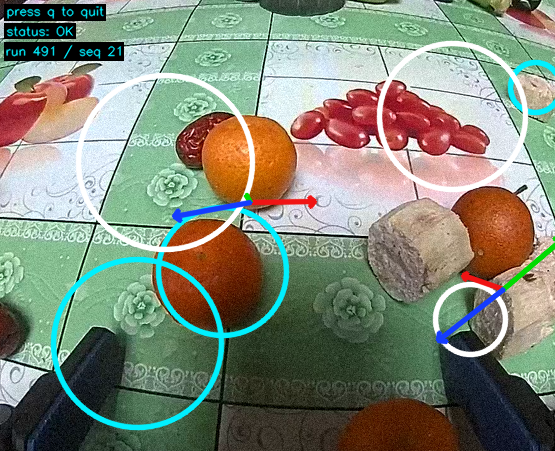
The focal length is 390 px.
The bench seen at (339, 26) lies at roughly 23.5 cm from the camera.
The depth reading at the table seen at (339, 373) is 11.0 cm.
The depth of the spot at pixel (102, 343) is 9.9 cm.
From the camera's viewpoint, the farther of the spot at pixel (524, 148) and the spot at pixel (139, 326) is the spot at pixel (524, 148).
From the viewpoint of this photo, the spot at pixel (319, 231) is 14.0 cm away.
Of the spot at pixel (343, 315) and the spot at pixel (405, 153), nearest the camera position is the spot at pixel (343, 315).
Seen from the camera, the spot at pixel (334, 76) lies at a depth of 19.7 cm.
